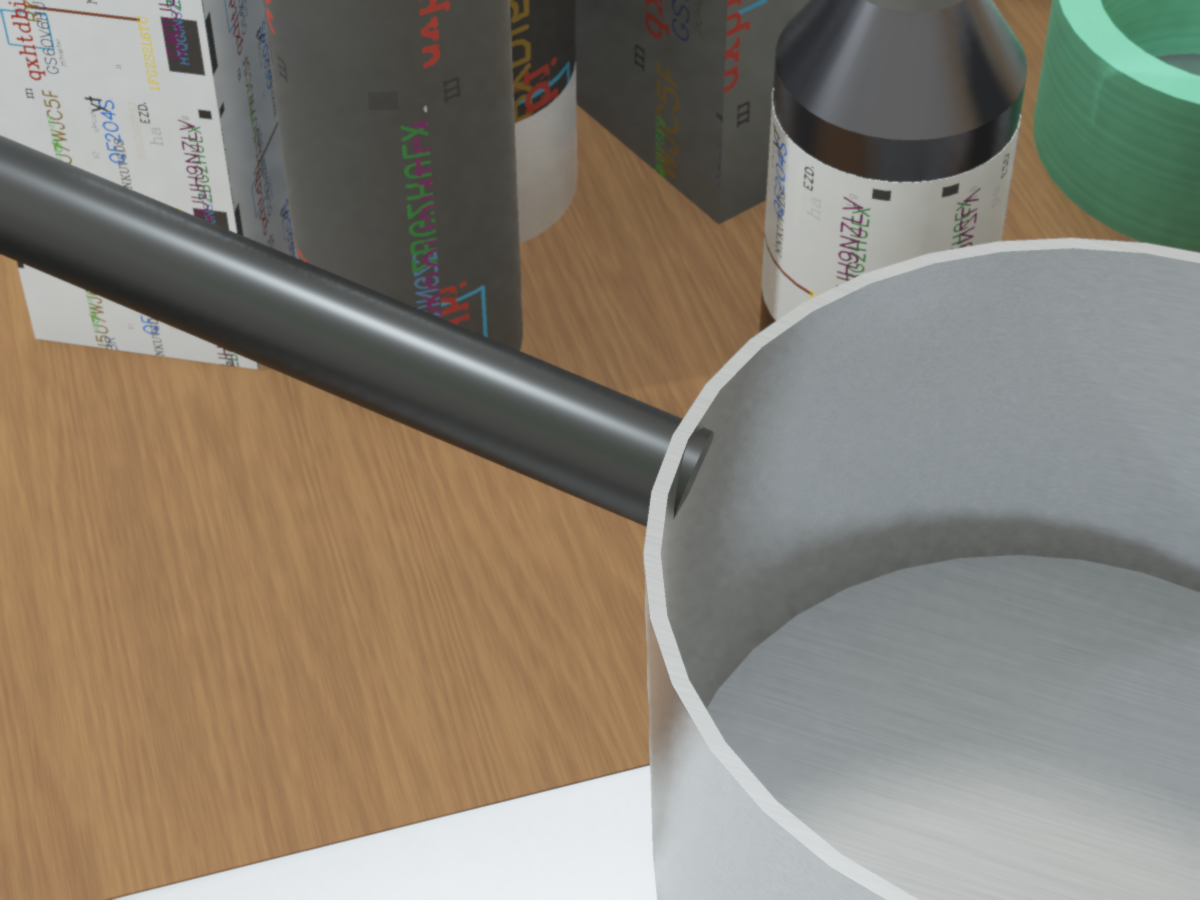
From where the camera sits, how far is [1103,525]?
540 millimetres

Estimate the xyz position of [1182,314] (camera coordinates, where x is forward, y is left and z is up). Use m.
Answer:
(0.493, -0.118, 0.027)

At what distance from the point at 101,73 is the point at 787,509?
0.180 m

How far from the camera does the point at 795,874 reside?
397 millimetres

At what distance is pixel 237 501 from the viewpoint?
1.864ft

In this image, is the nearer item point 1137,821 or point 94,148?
point 1137,821

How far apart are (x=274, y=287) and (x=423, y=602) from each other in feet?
0.367

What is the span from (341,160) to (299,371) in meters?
0.081

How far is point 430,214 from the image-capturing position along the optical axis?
53.7cm

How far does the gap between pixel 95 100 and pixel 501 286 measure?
101 mm

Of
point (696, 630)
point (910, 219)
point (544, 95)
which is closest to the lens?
point (696, 630)

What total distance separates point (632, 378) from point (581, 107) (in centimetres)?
10.4

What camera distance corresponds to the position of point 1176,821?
1.642ft

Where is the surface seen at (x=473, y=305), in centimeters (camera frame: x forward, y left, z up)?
(56.3, 2.9, 3.3)

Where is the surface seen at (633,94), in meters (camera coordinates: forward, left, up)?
(0.638, -0.009, 0.093)

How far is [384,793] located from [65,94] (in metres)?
0.172

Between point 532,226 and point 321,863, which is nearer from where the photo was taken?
point 321,863

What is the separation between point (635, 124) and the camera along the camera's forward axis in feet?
2.115

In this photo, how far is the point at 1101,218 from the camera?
63.2cm

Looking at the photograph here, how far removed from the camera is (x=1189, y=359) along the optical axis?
0.500 m

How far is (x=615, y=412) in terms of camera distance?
0.453 metres

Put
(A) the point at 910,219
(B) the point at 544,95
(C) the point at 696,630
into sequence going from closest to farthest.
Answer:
(C) the point at 696,630 < (A) the point at 910,219 < (B) the point at 544,95

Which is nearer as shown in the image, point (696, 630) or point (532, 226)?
point (696, 630)
